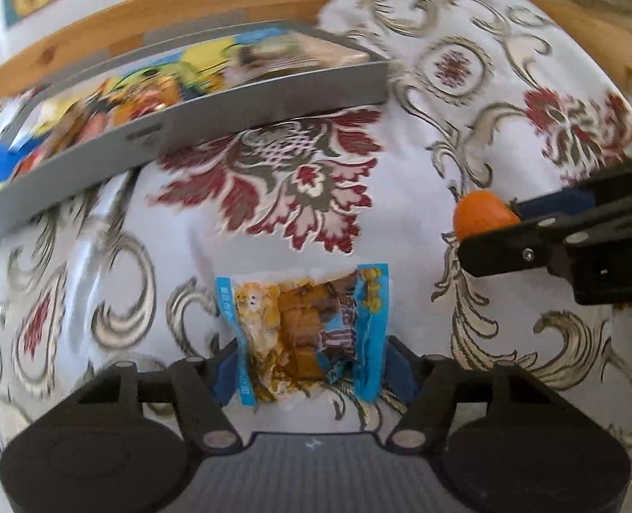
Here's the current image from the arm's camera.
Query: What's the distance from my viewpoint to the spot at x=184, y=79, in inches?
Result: 11.4
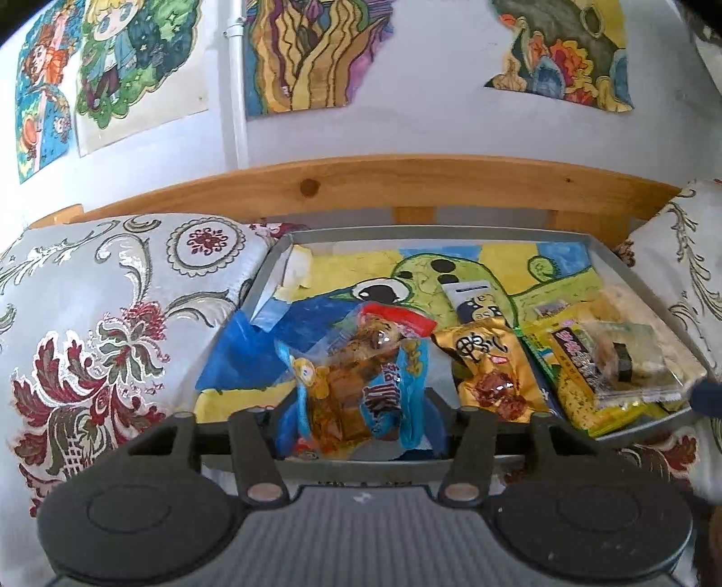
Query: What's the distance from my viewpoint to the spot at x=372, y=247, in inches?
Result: 13.7
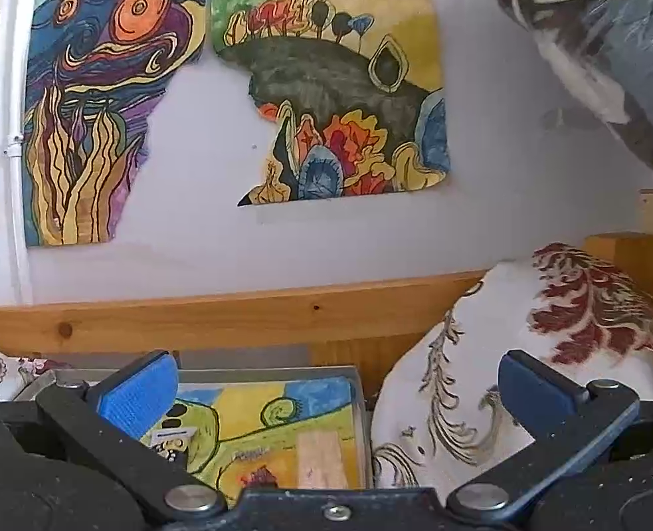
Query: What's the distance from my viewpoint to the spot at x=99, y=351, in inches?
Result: 19.9
